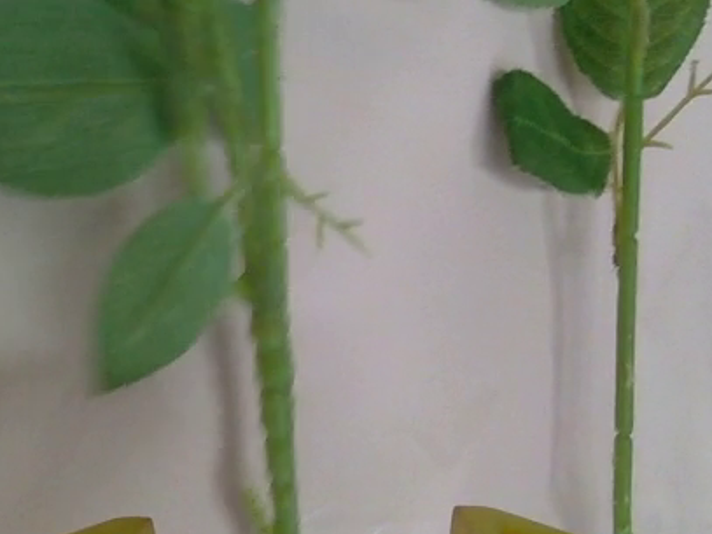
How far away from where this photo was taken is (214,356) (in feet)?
0.431

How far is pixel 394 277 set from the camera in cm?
16.4

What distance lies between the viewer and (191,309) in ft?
0.365

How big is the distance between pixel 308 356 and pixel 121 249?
0.052m

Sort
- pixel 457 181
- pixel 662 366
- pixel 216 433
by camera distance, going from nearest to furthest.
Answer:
pixel 216 433 < pixel 457 181 < pixel 662 366

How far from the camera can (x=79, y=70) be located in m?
0.109

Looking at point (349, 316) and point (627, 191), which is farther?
point (627, 191)

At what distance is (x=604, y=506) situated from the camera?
22.9 centimetres

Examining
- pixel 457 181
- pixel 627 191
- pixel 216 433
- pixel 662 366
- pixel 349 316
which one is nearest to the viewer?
pixel 216 433

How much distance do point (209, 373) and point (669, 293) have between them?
7.21 inches

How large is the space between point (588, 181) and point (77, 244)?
139mm

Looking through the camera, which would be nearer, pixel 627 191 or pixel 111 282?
pixel 111 282

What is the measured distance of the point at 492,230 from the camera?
0.188 meters

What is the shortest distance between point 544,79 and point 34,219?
0.486 ft

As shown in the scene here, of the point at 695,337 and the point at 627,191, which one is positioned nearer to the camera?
the point at 627,191

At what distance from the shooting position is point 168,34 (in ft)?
0.385

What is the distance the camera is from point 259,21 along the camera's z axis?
0.441 ft

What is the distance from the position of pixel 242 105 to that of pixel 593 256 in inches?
5.23

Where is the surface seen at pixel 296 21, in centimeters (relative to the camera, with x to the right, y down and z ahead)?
(-1.3, -5.1, 14.5)

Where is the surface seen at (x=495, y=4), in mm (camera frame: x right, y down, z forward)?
(37, -69, 187)

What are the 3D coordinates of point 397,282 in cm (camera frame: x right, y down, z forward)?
(1.0, 0.4, 16.5)

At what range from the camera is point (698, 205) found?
0.863 feet

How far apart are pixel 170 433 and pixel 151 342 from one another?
0.084 feet
